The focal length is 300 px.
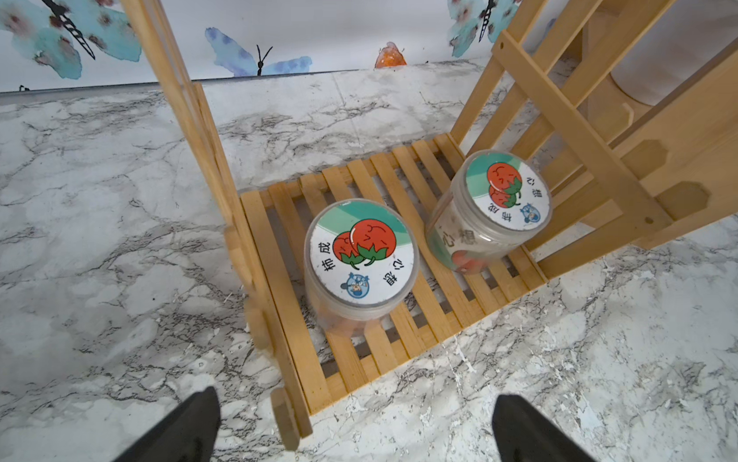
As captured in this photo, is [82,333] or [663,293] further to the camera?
[663,293]

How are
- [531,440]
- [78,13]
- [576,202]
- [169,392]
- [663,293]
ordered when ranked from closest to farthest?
1. [531,440]
2. [169,392]
3. [576,202]
4. [78,13]
5. [663,293]

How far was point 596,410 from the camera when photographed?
30.6 cm

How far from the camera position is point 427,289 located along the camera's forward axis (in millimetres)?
303

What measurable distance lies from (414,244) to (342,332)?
9.3 centimetres

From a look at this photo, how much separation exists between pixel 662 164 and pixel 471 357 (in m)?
0.21

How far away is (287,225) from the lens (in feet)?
1.01

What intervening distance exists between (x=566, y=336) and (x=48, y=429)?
0.48 m

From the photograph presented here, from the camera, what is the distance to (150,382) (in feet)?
0.78

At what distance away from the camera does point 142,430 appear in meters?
0.22

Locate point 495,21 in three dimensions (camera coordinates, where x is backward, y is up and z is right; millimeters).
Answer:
(-498, 314, 202)

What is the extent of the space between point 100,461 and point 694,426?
552 mm

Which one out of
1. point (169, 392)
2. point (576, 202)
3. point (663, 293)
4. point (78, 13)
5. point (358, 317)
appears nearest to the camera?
point (358, 317)

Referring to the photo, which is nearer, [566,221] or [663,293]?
[566,221]

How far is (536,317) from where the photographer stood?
13.28 inches

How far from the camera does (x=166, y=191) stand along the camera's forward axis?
31.1cm

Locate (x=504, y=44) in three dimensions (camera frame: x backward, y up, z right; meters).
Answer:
(-0.292, 0.164, 0.127)

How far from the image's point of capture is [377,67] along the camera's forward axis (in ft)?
1.52

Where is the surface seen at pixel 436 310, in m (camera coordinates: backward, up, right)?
(-0.295, -0.074, 0.066)

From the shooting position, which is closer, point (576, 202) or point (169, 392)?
point (169, 392)

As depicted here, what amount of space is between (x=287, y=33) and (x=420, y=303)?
0.36 m

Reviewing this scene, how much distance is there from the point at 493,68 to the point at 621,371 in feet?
1.08

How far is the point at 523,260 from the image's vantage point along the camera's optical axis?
339mm
